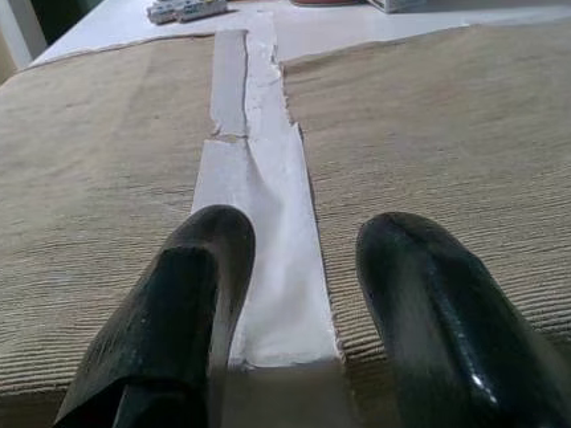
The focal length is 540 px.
Could you work out the distance between the white strip @ (257, 155) and the spot at pixel (323, 223)? Tell me briefly.
Answer:
Approximately 2.4 in.
Check which of the spot at pixel (298, 261) and the spot at pixel (561, 44) is farther from the camera. Tell me briefly.
Answer:
The spot at pixel (561, 44) is farther.
how much deeper in the frame is the spot at pixel (323, 223) than the spot at pixel (364, 427)
Tell me briefly.
Answer:
Close to 1.2 in.
Which is farther out, the white strip @ (257, 155) or the spot at pixel (456, 174)? Tell me briefly.
Answer:
My answer is the white strip @ (257, 155).
Compute the depth of the spot at pixel (164, 125) in camera coordinates. Tell me briefly.
Answer:
That's 10.8 in.
Estimate the distance between the camera and the spot at pixel (322, 43). Tell me briefly.
Answer:
About 13.7 in.
